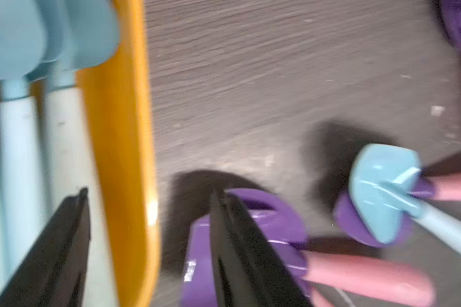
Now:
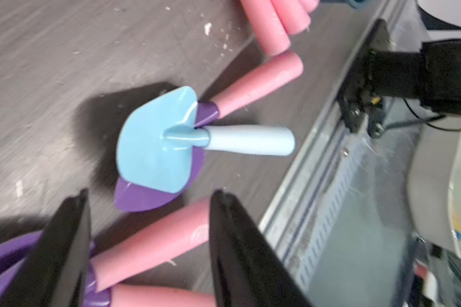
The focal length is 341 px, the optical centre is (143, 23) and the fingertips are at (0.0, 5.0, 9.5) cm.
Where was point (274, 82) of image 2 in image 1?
out of view
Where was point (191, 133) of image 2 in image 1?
[404, 196]
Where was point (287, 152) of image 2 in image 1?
out of view
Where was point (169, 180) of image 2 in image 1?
[376, 228]
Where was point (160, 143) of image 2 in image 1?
[374, 190]
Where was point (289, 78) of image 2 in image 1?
out of view
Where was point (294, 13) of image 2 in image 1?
out of view
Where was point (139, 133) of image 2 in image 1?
[368, 168]
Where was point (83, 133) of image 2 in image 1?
[318, 145]
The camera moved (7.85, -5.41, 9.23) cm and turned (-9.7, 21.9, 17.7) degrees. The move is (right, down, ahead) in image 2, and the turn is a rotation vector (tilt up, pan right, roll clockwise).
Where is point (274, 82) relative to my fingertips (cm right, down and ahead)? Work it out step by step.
In image 1: out of view, so can't triangulate
Depth by eye ~ 31.0 cm
Right of the camera ~ 12.0 cm
Down from the camera ~ 5.1 cm
From the fingertips = (right, down, depth) - fingertips = (12.0, 5.1, 31.0) - (0.0, 5.0, 9.5) = (12.0, 0.1, 21.5) cm
If I closed now, would that point be between the fingertips? no
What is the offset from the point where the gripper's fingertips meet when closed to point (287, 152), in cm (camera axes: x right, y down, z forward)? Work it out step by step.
In image 1: out of view, so can't triangulate
Depth by eye ~ 31.3 cm
Right of the camera ~ 13.2 cm
Down from the camera ~ 11.1 cm
From the fingertips = (right, down, depth) - fingertips = (13.2, 11.1, 31.3) - (0.0, 5.0, 9.5) = (13.2, 6.1, 21.8) cm
If I closed now, would that point be between the fingertips? no
